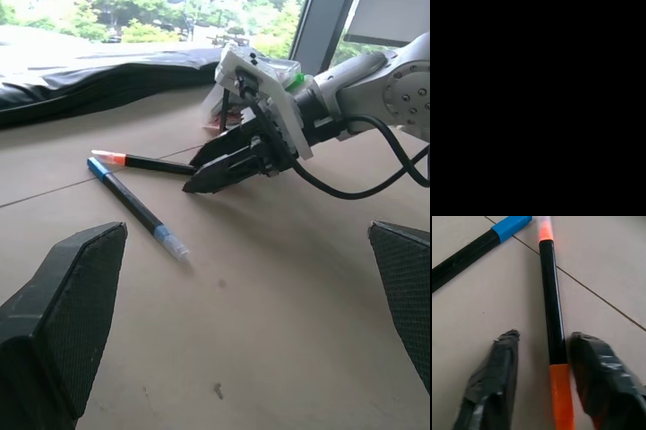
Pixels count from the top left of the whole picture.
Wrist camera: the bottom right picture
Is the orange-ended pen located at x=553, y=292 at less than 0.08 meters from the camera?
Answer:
No.
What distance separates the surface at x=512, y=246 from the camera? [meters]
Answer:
Its depth is about 0.127 meters.
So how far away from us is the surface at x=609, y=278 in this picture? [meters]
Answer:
0.120 meters or so.
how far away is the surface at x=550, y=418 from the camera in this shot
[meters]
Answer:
That's 0.087 meters.
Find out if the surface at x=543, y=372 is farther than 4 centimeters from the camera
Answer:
Yes.
